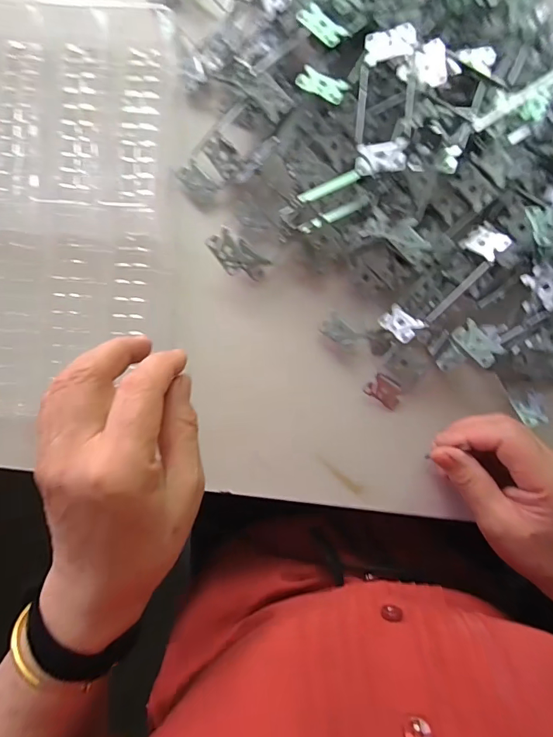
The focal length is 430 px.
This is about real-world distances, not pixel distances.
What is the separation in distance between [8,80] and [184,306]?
0.796ft

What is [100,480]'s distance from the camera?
19.7 cm

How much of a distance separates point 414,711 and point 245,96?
41.3 cm

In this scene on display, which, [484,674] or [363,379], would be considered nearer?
[484,674]

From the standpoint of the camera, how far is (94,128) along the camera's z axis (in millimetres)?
361

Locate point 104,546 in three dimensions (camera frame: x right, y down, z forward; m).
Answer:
(-0.084, 0.088, 0.209)

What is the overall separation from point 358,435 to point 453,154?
0.233 m

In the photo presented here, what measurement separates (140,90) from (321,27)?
0.157 meters

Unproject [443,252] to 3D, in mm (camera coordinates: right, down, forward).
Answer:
(135, -94, 344)

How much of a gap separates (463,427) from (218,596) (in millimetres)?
268

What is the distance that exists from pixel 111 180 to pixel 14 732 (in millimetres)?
387

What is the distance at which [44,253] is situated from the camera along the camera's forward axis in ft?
1.157

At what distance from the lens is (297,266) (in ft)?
1.170

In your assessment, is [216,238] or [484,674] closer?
[484,674]

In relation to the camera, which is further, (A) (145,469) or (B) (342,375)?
(B) (342,375)

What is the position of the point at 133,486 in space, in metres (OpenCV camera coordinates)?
(-0.068, 0.056, 0.203)

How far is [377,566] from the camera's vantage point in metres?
0.399

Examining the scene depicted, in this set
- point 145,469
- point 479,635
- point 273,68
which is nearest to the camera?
point 145,469

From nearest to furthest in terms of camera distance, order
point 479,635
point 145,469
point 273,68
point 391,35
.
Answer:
point 145,469
point 479,635
point 391,35
point 273,68

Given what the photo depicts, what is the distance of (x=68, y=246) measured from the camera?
35.4cm

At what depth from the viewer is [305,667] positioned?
21.8 centimetres

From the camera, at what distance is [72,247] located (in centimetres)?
35.5

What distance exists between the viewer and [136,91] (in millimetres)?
360
